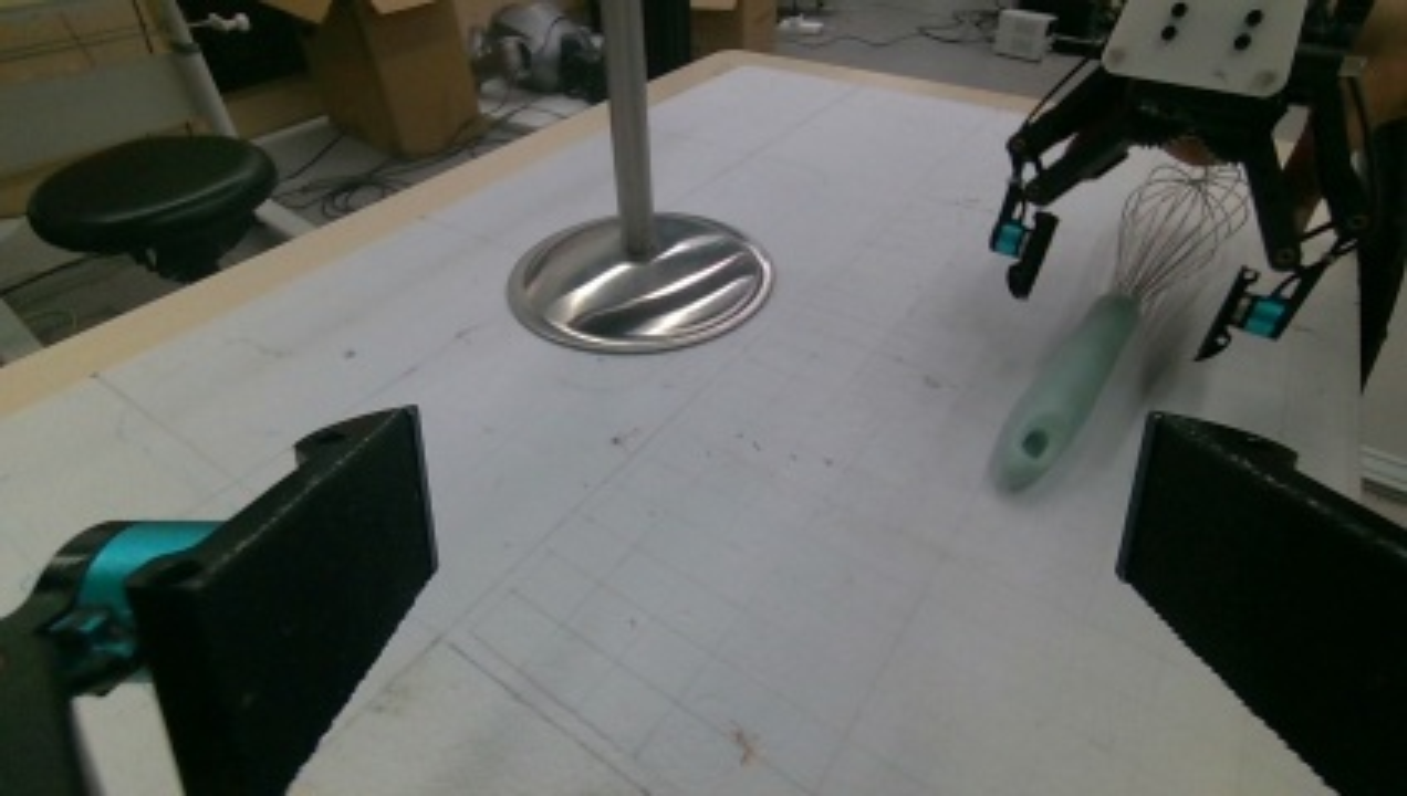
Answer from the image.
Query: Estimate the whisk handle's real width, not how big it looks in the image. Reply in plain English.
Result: It's about 2.3 centimeters across.
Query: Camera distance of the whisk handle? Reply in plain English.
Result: I'd estimate 28.3 centimeters.
